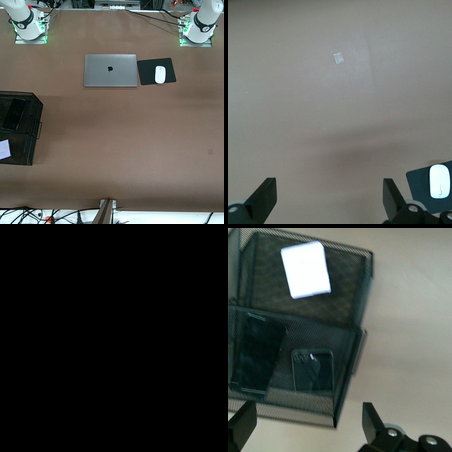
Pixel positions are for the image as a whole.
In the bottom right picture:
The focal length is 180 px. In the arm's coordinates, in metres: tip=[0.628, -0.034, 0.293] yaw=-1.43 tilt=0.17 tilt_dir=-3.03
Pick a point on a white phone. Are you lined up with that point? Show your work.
White phone: at (306, 269)
Where the gripper would land: (317, 333)
Gap right in the image ≈ -0.021 m
Gap up in the image ≈ 0.142 m
Image right, in the arm's axes = (cos(yaw), sin(yaw)) = (cos(-1.43), sin(-1.43)) = (0.140, -0.990)
Image up, in the arm's axes = (-sin(yaw), cos(yaw)) = (0.990, 0.140)
Move = gap right × image right + gap up × image up = -0.021 × (0.140, -0.990) + 0.142 × (0.990, 0.140) = (0.138, 0.041) m
New position = tip + move = (0.628, -0.034) + (0.138, 0.041) = (0.766, 0.007) m
Length of the move = √(0.138² + 0.041²) = 0.144 m
Lined up (within 0.02 m)? 0.144 ≥ 0.02, so no
